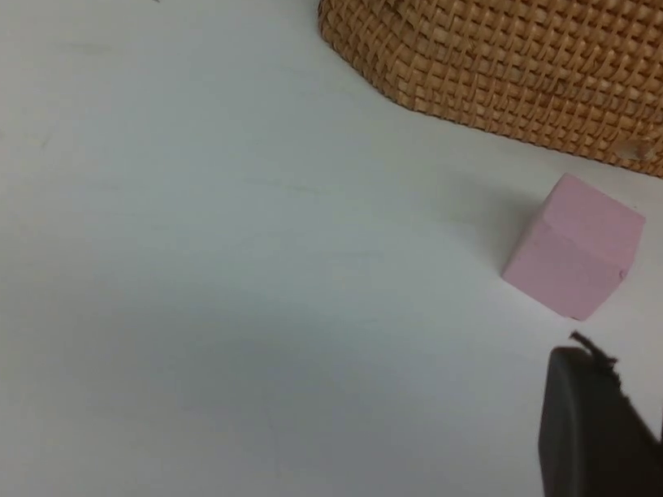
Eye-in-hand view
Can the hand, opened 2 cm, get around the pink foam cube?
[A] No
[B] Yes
[A] No

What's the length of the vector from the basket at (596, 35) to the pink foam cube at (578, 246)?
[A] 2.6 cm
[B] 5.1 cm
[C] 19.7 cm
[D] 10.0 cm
[D] 10.0 cm

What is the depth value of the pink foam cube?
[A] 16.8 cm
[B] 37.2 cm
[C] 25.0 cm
[C] 25.0 cm

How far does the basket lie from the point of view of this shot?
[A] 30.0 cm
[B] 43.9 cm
[A] 30.0 cm

